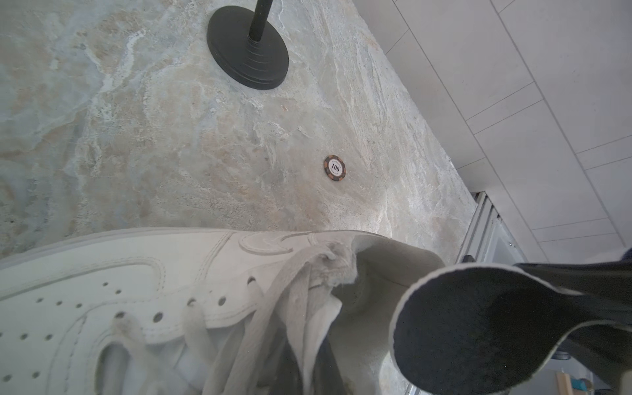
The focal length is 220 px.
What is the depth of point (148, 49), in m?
0.24
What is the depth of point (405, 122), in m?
0.47
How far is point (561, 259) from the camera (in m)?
0.56
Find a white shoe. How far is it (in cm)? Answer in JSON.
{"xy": [174, 328], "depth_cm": 11.4}
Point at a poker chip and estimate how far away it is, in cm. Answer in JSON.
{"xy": [334, 165], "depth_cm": 34.1}
